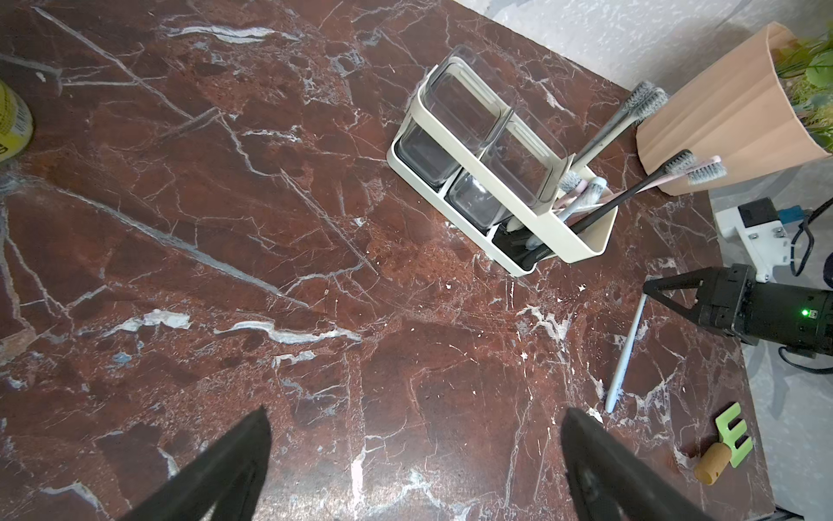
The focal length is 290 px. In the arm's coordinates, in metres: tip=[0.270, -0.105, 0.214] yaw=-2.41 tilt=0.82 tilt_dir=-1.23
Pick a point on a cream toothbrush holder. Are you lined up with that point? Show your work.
Cream toothbrush holder: at (571, 246)
Where the gripper would land if lowered straight down: (332, 372)
Gap right in the picture ≈ 0.207 m
Gap up in the picture ≈ 0.110 m
Picture right, in the arm's axes = (cos(yaw), sin(yaw)) = (cos(-2.41), sin(-2.41)) = (-0.744, -0.668)
Picture up, in the arm's axes = (-sin(yaw), cos(yaw)) = (0.668, -0.744)
Move = gap right · picture right + gap up · picture up = 0.207 · (-0.744, -0.668) + 0.110 · (0.668, -0.744) = (-0.081, -0.220) m
New position = tip + move = (0.270, -0.105) + (-0.081, -0.220) = (0.189, -0.325) m
Length of the move = √((-0.081)² + (-0.220)²) = 0.234 m
Lined up (within 0.02 m)? 0.234 ≥ 0.02, so no
